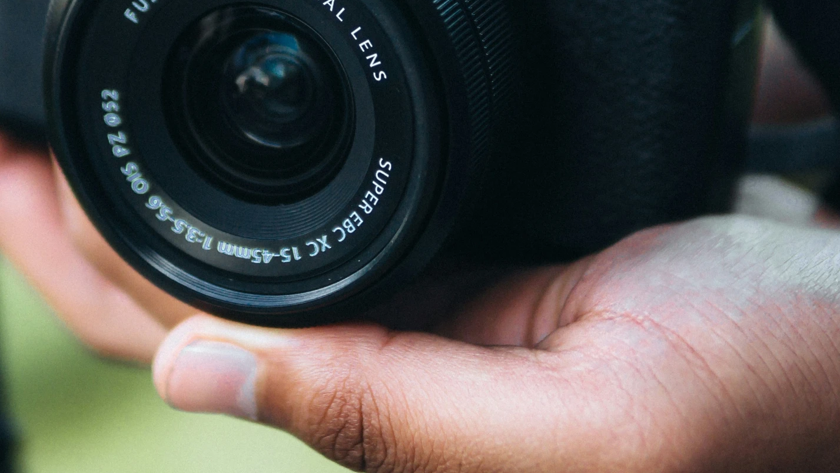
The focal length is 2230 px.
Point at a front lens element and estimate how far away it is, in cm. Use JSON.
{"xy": [257, 103], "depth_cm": 32.5}
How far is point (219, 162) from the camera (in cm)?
32.8
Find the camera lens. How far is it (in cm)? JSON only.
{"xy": [279, 81], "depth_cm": 32.3}
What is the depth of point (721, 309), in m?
0.30
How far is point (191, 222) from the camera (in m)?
0.32
